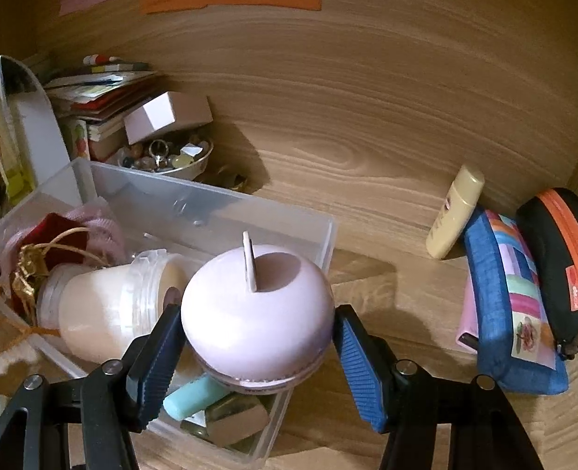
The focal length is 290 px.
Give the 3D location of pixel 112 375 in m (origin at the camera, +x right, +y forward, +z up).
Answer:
(-0.049, 0.063, -0.040)

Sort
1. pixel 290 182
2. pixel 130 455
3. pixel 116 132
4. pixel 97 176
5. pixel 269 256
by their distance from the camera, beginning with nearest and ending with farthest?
pixel 130 455 → pixel 269 256 → pixel 97 176 → pixel 116 132 → pixel 290 182

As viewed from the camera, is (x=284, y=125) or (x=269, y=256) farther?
(x=284, y=125)

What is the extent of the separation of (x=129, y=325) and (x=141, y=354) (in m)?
0.038

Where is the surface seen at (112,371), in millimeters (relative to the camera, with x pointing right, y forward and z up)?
(-50, 65, -40)

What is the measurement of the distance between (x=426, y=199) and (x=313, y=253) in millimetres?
168

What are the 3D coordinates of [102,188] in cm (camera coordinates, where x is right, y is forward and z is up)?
(-18.1, 23.8, 4.7)

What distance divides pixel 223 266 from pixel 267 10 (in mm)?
257

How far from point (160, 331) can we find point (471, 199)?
260mm

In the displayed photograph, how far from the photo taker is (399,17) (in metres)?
0.192

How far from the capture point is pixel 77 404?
0.179 ft

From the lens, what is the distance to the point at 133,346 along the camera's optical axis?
0.259 feet

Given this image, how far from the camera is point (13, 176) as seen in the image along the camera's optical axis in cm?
25.1

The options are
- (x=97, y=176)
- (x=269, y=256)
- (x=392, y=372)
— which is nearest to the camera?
(x=392, y=372)

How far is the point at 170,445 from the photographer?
0.134 m

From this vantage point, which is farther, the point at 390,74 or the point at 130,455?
the point at 390,74

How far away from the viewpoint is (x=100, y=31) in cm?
25.2

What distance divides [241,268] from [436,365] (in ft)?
0.623

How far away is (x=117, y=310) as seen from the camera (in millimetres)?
108

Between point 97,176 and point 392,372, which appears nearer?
point 392,372

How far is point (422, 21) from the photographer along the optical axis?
0.611 ft

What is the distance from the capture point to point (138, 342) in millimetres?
81

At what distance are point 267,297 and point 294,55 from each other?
0.810 feet
